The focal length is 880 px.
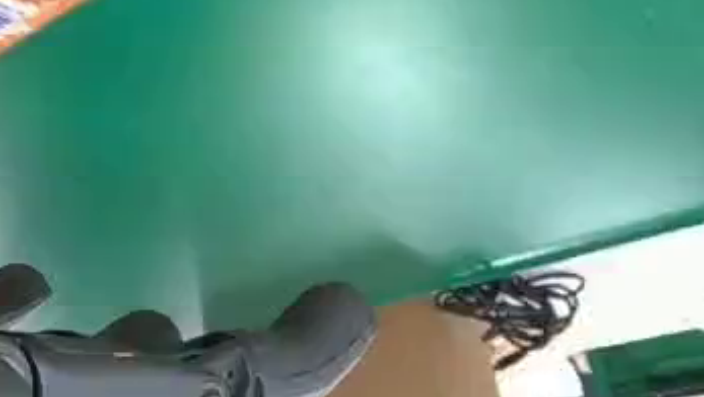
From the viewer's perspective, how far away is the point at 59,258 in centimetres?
54.9

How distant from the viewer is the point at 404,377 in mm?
804

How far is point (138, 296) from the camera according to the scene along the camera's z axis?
66.5cm

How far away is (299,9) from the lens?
336mm

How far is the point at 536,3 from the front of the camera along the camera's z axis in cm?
36.8

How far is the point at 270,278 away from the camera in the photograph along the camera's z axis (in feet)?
2.217
